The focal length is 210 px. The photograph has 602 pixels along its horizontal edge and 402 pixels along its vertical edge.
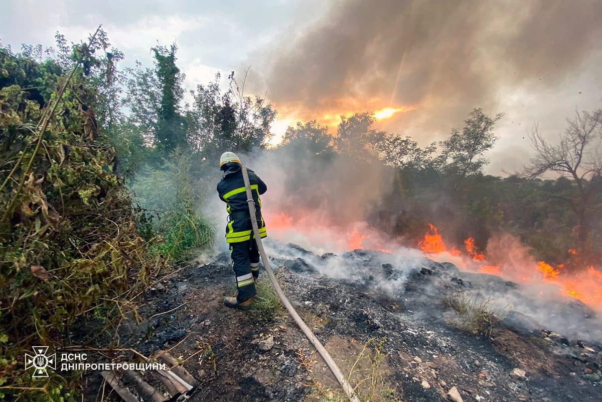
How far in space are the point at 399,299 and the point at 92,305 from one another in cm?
474

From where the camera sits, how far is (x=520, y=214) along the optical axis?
31.9 feet

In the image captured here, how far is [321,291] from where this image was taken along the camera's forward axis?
397cm

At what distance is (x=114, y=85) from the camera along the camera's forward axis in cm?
935

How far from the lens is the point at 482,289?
5.38 metres

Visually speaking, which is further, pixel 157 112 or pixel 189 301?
pixel 157 112

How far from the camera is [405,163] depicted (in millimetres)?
13617

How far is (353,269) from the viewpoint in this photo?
232 inches

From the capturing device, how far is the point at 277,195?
12023mm

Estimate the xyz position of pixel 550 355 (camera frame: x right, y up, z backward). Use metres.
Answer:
(3.51, -2.16, -3.02)

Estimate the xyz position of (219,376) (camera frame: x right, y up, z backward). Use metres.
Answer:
(-0.83, -1.80, -2.21)

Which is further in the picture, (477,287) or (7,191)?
(477,287)

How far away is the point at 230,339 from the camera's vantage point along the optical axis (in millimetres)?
2686

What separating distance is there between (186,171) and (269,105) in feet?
16.4

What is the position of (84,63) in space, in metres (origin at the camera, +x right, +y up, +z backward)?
(-1.95, 1.24, -1.94)

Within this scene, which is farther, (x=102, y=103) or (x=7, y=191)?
(x=102, y=103)

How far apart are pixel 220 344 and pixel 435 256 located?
387 inches

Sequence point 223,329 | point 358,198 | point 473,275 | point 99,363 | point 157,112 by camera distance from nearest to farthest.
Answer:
point 99,363 → point 223,329 → point 473,275 → point 157,112 → point 358,198

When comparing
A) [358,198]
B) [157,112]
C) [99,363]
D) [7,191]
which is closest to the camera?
[7,191]

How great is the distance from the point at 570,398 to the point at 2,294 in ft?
16.9

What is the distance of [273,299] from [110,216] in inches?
92.5

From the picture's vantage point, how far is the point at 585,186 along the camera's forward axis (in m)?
7.84

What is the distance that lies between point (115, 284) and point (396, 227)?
521 inches
